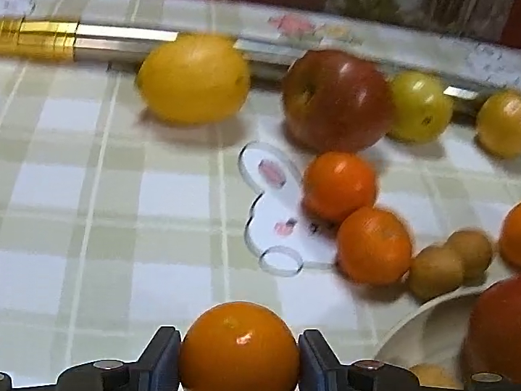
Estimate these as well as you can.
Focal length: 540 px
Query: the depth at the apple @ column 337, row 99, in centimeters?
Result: roughly 28.5 cm
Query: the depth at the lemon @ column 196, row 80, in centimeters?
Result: roughly 28.5 cm
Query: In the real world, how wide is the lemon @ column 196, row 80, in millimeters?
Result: roughly 63 mm
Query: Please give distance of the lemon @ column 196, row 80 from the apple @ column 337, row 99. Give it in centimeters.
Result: roughly 7.7 cm
